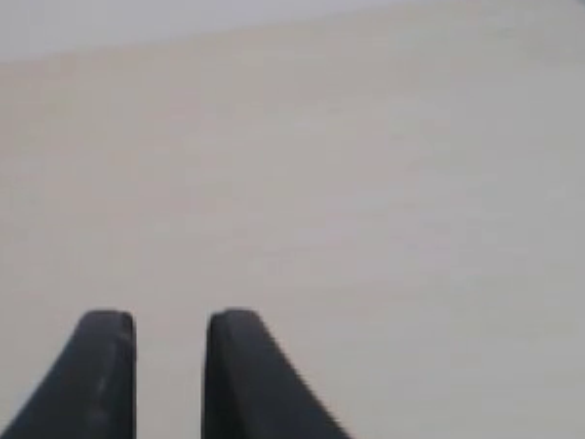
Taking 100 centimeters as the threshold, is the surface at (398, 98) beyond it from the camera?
no

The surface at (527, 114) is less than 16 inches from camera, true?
no

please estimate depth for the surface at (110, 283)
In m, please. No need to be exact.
about 0.47 meters

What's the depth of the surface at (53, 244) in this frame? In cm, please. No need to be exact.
about 50 centimeters

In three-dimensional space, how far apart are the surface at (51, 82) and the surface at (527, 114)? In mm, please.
about 319 millimeters

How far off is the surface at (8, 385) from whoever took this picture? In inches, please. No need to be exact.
about 16 inches

